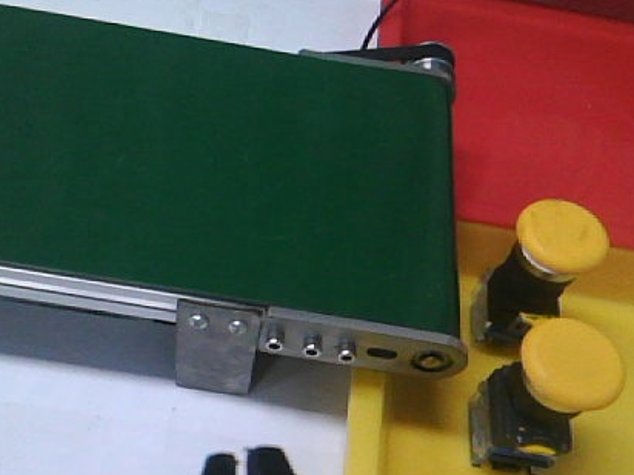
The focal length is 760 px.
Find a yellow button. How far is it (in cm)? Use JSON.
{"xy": [574, 368], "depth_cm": 27.7}
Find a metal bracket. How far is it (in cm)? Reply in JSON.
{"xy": [214, 332], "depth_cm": 30.0}
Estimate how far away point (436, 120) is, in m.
0.353
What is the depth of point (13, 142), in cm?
32.0
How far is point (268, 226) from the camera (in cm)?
30.9
